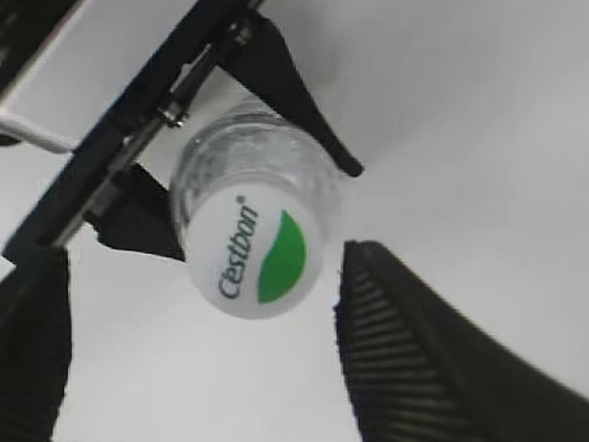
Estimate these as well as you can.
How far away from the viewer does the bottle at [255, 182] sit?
5.8in
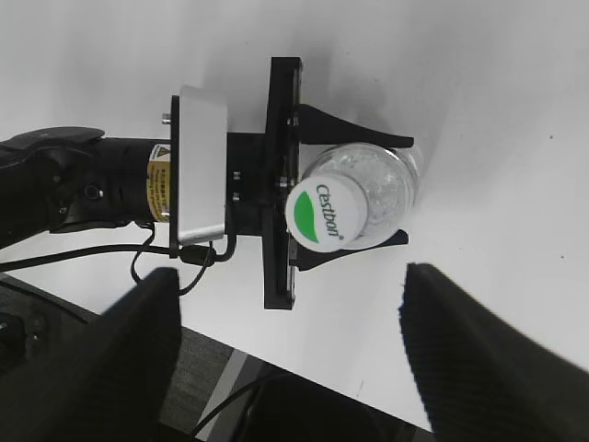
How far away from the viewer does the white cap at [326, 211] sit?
6.9in
